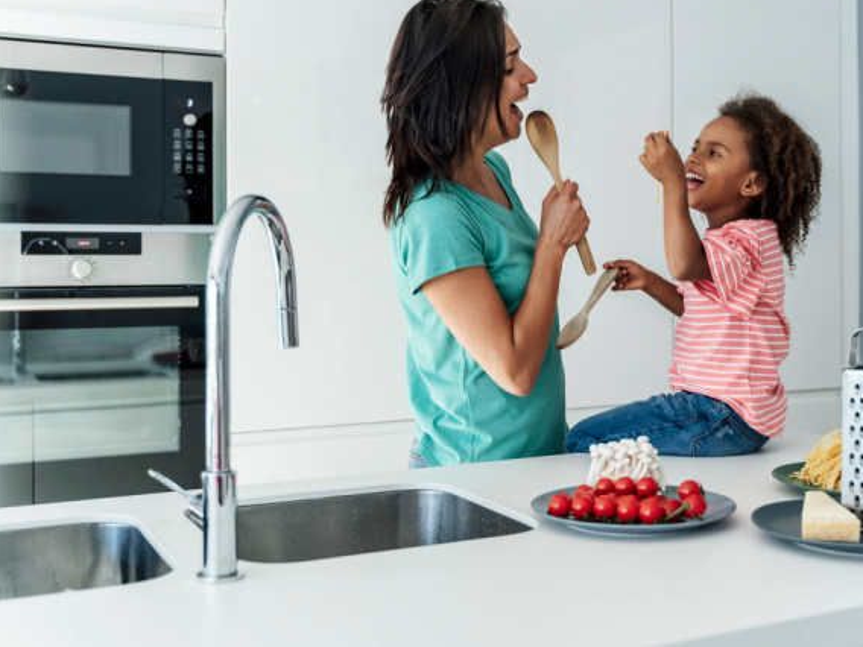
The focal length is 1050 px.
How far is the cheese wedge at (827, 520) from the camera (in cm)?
96.9
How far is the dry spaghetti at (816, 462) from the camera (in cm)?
122.9
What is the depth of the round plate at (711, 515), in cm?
103.8
